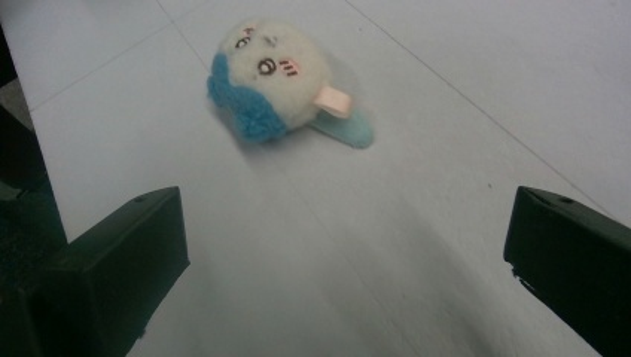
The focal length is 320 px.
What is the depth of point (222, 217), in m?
0.15
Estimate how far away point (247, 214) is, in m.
0.15
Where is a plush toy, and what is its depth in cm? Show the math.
Position in the image: (270, 78)
Edges: (240, 133), (327, 66)
Span in pixels = √((327 − 240)² + (133 − 66)²) = 110 px
True span ≈ 4.9 cm
Depth = focal length × true span ÷ span in pixels = 320 × 4.9 ÷ 110 = 14.3 cm
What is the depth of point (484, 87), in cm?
15.4
